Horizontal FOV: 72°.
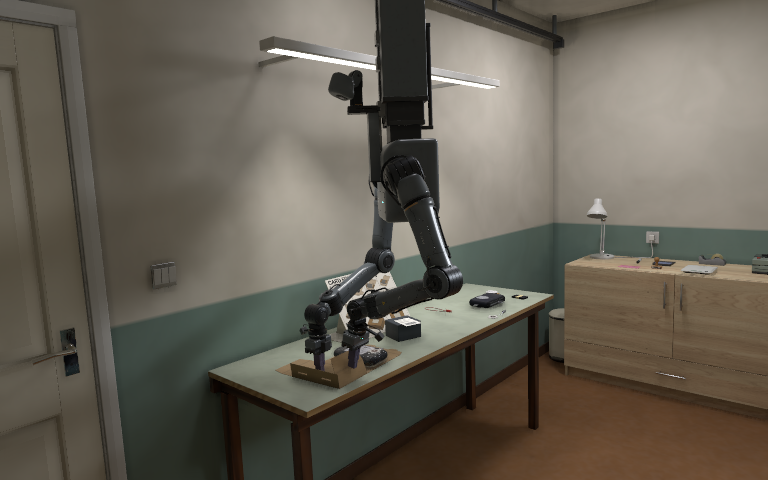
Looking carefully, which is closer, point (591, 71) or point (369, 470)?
point (369, 470)

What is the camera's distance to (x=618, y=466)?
2678mm

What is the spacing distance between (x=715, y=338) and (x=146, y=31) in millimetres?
3359

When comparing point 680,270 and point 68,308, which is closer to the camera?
point 68,308

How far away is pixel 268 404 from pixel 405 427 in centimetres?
135.0

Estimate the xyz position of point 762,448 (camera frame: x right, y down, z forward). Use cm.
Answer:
(198.8, 109.5, 278.7)

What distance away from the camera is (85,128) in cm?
165.2

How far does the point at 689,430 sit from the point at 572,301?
3.447 feet

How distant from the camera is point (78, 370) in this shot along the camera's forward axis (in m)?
1.686

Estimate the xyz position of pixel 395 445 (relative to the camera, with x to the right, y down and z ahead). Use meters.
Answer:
(0.063, 1.127, 2.910)

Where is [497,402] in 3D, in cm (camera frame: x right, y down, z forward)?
(73.9, 105.8, 345.6)

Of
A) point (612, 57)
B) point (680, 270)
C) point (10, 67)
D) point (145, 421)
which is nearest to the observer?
point (10, 67)

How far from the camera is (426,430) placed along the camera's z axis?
3122 mm

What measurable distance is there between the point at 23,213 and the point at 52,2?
2.079ft

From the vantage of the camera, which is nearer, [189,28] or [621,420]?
[189,28]

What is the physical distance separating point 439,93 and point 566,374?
222.1cm

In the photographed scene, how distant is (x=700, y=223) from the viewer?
361.1 centimetres

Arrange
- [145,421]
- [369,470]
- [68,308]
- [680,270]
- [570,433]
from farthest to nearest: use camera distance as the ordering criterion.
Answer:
1. [680,270]
2. [570,433]
3. [369,470]
4. [145,421]
5. [68,308]

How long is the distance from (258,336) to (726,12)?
346.7 centimetres

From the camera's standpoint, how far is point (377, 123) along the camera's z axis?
1809 mm

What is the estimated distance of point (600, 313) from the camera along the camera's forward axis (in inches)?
141.91

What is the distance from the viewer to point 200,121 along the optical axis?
1956 millimetres

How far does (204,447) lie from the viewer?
6.706 feet
